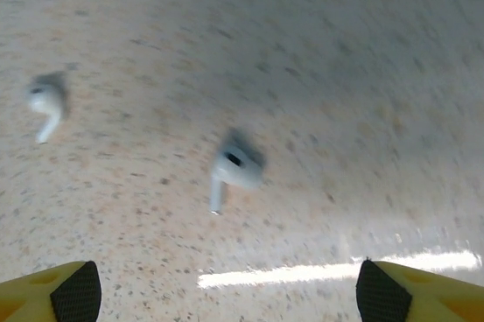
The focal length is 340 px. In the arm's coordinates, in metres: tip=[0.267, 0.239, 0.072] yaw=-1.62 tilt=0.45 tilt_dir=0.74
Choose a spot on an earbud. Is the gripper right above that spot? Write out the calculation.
Earbud: pixel (46, 101)
Going straight down, the gripper lands at: (274, 211)
Error right in the image ≈ -0.109 m
Error up in the image ≈ 0.049 m
Image right, in the arm's axes = (cos(yaw), sin(yaw)) = (cos(-1.62), sin(-1.62)) = (-0.049, -0.999)
Image up, in the arm's axes = (-sin(yaw), cos(yaw)) = (0.999, -0.049)
Move = error right · image right + error up · image up = -0.109 · (-0.049, -0.999) + 0.049 · (0.999, -0.049) = (0.054, 0.106) m
Target = tip + move = (0.267, 0.239) + (0.054, 0.106) = (0.321, 0.345) m
Length of the move = √(0.054² + 0.106²) = 0.119 m
Lined up (within 0.02 m)? 0.119 ≥ 0.02, so no
